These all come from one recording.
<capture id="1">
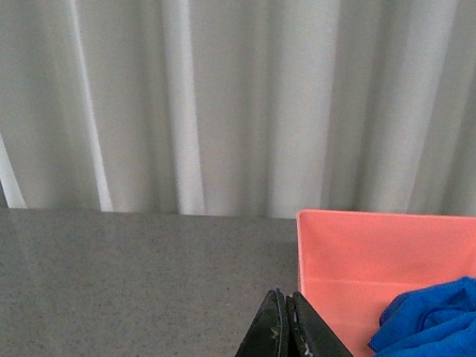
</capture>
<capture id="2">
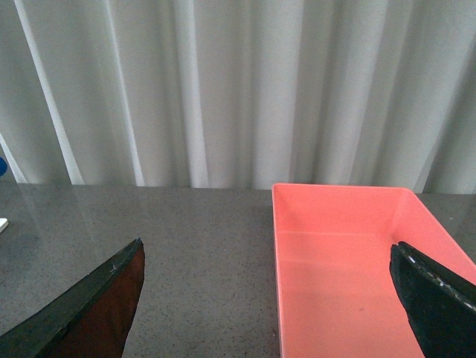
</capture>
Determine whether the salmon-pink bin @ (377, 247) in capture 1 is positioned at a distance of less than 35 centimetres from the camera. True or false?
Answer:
false
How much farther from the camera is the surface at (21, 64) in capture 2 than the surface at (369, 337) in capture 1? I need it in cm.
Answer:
16.5 centimetres
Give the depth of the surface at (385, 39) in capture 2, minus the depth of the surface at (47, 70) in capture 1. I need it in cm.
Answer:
-15.4 centimetres
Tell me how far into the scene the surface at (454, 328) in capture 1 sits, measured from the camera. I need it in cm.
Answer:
36.4 centimetres
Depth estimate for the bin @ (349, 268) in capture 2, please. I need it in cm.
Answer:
48.8 centimetres
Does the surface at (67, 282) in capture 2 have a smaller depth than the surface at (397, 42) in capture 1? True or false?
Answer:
true
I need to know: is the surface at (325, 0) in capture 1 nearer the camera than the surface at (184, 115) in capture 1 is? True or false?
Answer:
true
